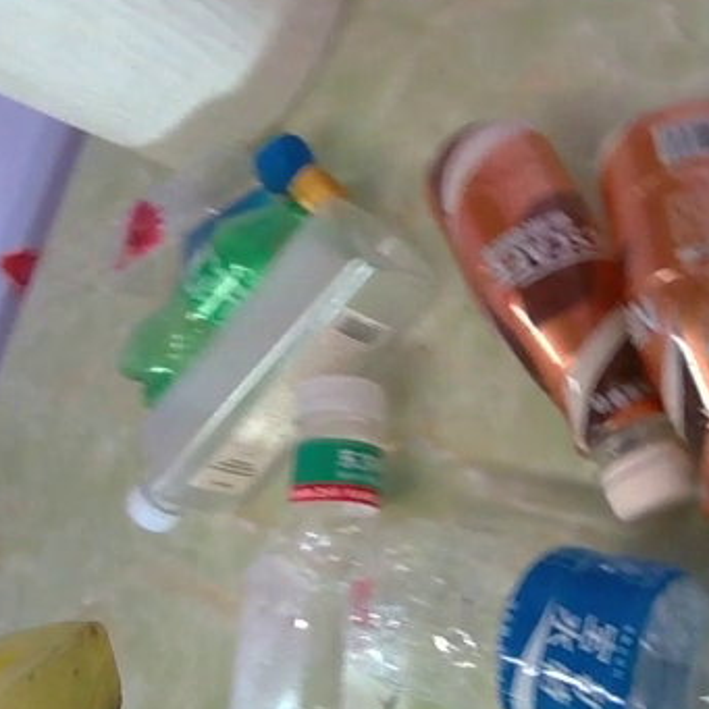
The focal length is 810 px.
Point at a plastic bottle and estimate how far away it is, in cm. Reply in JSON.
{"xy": [533, 252], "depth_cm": 29.9}
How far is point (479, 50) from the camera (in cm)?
43.3
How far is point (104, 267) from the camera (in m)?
0.629
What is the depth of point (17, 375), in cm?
67.0
